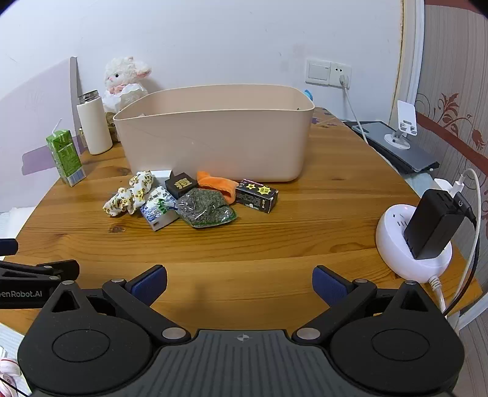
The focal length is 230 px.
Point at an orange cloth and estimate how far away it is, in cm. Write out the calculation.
Position in the image: (218, 183)
Opposite edges: (197, 181), (235, 193)
Span in the image = sqrt((235 - 197)**2 + (193 - 181)**2) = 40 px
True span ~ 5.5 cm
Depth = focal length * true span / span in the image = 230 * 5.5 / 40 = 31.6 cm
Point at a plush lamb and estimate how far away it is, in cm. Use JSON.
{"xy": [125, 76], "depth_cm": 50.8}
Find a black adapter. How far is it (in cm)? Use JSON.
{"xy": [424, 232], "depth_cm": 17.4}
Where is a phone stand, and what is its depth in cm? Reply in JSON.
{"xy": [403, 128], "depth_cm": 52.6}
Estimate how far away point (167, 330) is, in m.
0.06
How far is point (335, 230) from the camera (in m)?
0.27
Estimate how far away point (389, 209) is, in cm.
25.2
